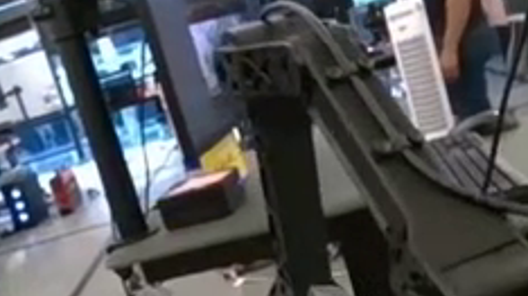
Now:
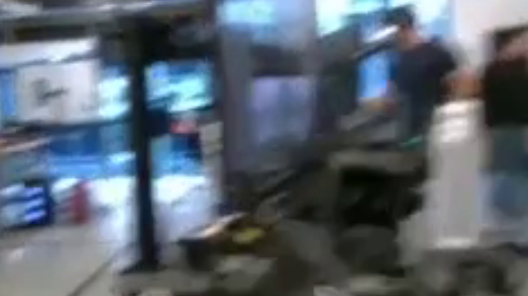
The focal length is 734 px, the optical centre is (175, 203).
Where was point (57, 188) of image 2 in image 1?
[39, 184]
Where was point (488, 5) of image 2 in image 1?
out of view
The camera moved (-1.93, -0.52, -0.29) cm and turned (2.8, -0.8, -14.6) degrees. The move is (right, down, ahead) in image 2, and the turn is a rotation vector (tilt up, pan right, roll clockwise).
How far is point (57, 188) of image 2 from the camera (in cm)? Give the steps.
Match in image 1: (39, 184)
Lens distortion: small
With the camera's turn undone = (39, 184) rotated by (-2.8, 0.8, 14.6) degrees = (54, 187)
Parallax in x = 54 - 57 = -3 px, too small to triangulate
Depth by eye ≈ 565.4 cm
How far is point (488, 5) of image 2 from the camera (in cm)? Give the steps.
Match in image 1: out of view, so can't triangulate
Depth by eye ≈ 492.6 cm
